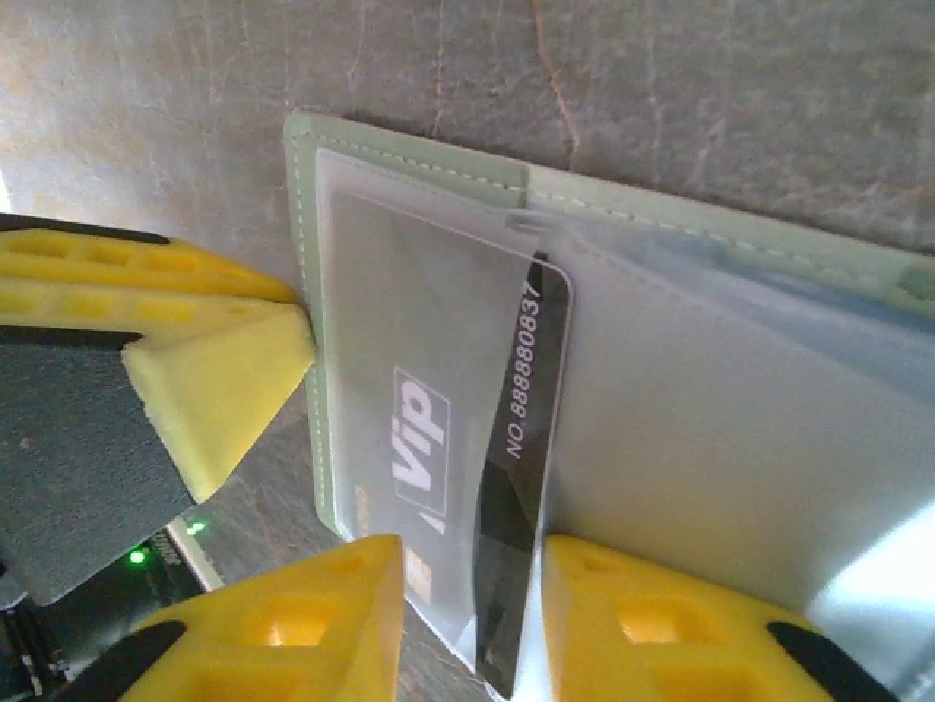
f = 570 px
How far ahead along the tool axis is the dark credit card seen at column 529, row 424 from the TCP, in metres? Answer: Roughly 0.009m.
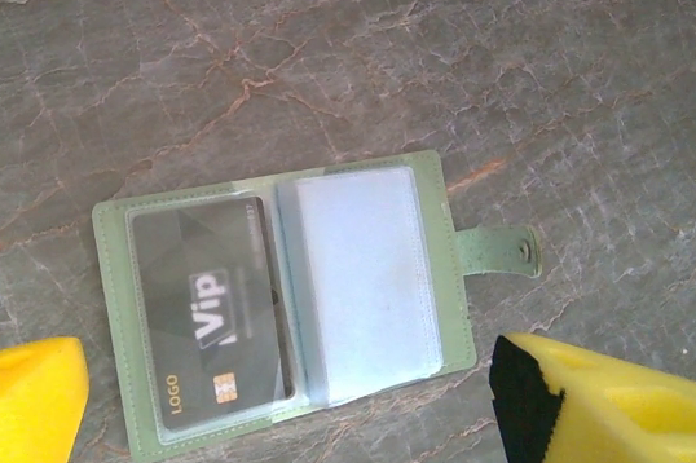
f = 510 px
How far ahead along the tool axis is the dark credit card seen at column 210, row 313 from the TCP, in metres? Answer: Roughly 0.091m.
